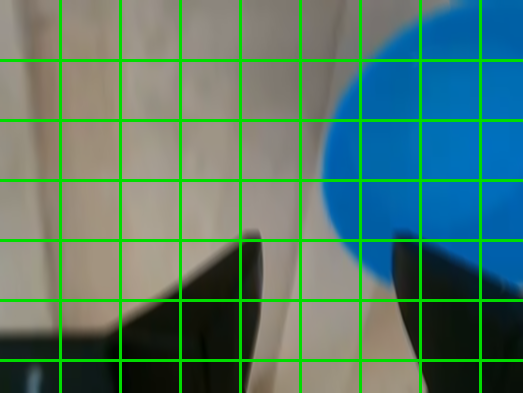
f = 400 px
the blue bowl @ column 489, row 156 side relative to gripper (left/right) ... Right.
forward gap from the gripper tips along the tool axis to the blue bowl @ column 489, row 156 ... 0.092 metres.
